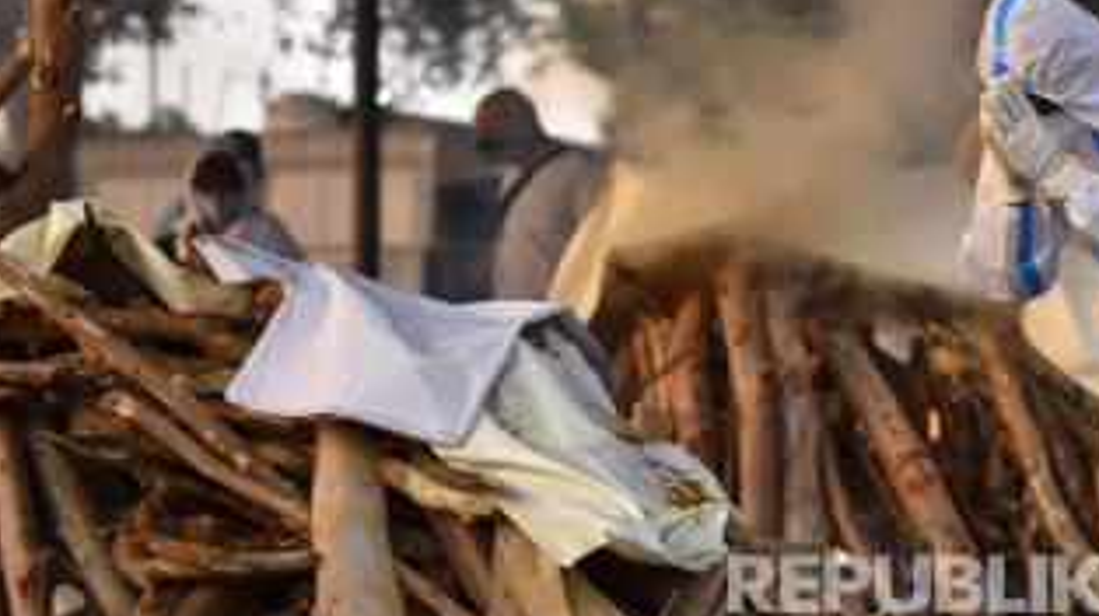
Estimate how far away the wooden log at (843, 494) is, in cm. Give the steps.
Edges: (823, 432), (864, 557)
Physical size ≈ 37.2 cm
Size in pixels = √((864 − 823)² + (557 − 432)²) = 132 px
Focal length ≈ 2370 px
Distance = focal length × physical size ÷ size in pixels = 2370 × 37.2 ÷ 132 = 667.9 cm
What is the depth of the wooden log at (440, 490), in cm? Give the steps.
Edges: (377, 464), (495, 513)
Physical size ≈ 22.5 cm
Size in pixels = √((495 − 377)² + (513 − 464)²) = 128 px
Distance = focal length × physical size ÷ size in pixels = 2370 × 22.5 ÷ 128 = 416.6 cm
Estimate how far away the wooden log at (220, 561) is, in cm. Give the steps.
Edges: (131, 558), (313, 558)
Physical size ≈ 31.9 cm
Size in pixels = 313 − 131 = 182 px
Distance = focal length × physical size ÷ size in pixels = 2370 × 31.9 ÷ 182 = 415.4 cm
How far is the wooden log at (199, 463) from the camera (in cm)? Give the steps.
Edges: (104, 398), (309, 527)
Physical size ≈ 43.6 cm
Size in pixels = √((309 − 104)² + (527 − 398)²) = 242 px
Distance = focal length × physical size ÷ size in pixels = 2370 × 43.6 ÷ 242 = 427.0 cm
